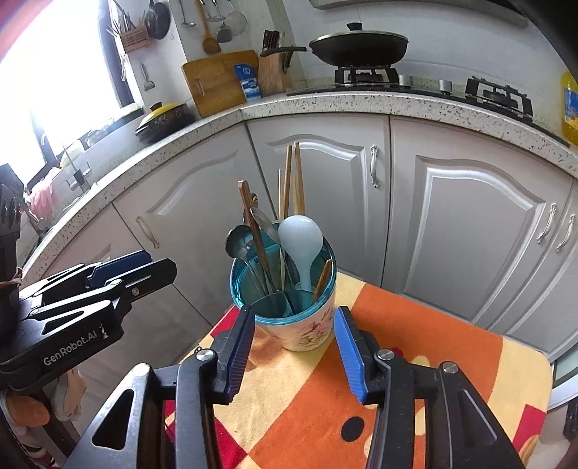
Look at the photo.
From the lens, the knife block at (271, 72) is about 719 millimetres away.
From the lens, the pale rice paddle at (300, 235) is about 246 millimetres away.
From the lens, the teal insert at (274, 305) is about 263 millimetres away.
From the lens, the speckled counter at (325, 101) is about 399 millimetres away.
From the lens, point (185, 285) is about 658 millimetres away.
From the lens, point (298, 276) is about 287 millimetres away.
